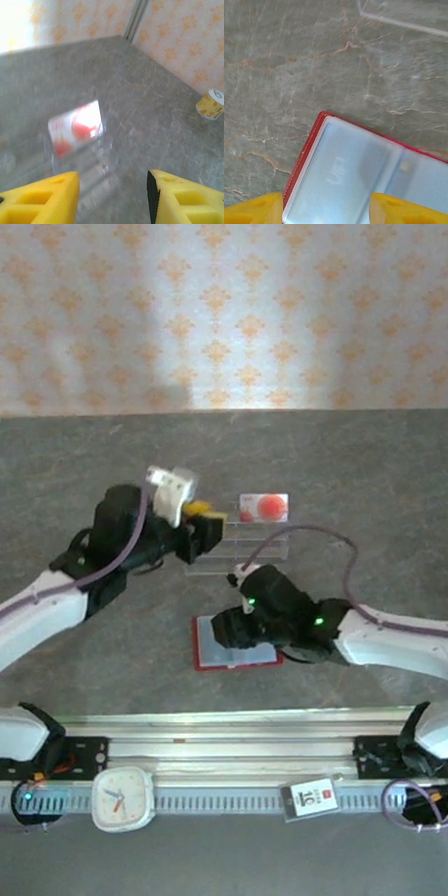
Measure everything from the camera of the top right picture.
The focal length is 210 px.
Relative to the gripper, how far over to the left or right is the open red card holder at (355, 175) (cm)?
2 cm to the right
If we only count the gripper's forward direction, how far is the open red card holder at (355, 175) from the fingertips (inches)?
about 2 in
